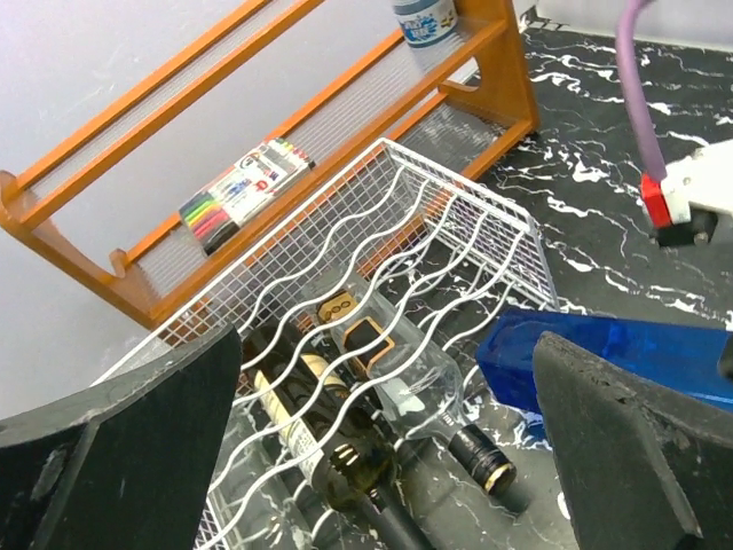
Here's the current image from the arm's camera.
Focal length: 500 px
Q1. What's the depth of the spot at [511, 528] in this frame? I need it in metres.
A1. About 0.372 m.

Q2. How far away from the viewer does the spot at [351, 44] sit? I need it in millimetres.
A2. About 673 mm.

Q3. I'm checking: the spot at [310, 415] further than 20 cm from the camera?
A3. Yes.

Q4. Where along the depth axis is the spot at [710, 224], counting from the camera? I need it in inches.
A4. About 7.8 in.

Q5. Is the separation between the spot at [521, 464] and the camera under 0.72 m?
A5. Yes.

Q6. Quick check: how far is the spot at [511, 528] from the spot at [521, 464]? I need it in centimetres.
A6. About 5.0 cm.

